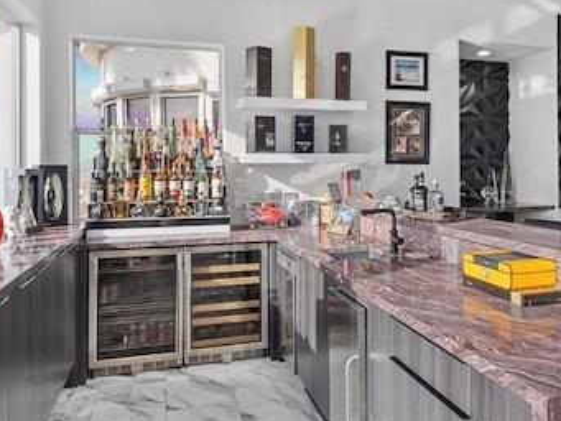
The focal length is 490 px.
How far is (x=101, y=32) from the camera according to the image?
11.1 feet

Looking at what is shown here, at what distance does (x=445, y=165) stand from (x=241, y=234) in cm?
201

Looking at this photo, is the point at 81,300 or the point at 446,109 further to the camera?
the point at 446,109

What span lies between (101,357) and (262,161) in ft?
5.41

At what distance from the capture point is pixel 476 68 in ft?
15.9

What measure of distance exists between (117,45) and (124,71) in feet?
0.63

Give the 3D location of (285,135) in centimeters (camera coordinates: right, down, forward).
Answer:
(4, -59, 379)

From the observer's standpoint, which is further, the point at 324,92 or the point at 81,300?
the point at 324,92

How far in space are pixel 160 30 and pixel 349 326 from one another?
2.62 meters

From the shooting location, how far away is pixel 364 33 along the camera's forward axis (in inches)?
155

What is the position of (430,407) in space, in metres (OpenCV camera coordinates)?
(0.41, 0.53, 1.37)

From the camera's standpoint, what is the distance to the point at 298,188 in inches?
153

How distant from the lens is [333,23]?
3.84 metres

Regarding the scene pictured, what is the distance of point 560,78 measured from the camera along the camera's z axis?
444 centimetres

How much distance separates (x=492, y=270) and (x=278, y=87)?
2543 millimetres

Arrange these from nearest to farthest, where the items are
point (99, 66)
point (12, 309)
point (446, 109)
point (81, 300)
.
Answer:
point (12, 309), point (81, 300), point (99, 66), point (446, 109)

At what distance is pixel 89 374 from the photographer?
3.04 m

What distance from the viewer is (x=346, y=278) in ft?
6.34

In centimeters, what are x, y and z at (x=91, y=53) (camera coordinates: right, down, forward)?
(-134, -112, 345)

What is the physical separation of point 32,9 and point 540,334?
3168 millimetres

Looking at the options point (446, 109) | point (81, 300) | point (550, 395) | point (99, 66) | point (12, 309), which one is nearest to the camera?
point (550, 395)

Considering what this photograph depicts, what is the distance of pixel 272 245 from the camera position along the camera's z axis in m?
3.22

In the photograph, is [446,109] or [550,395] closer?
[550,395]
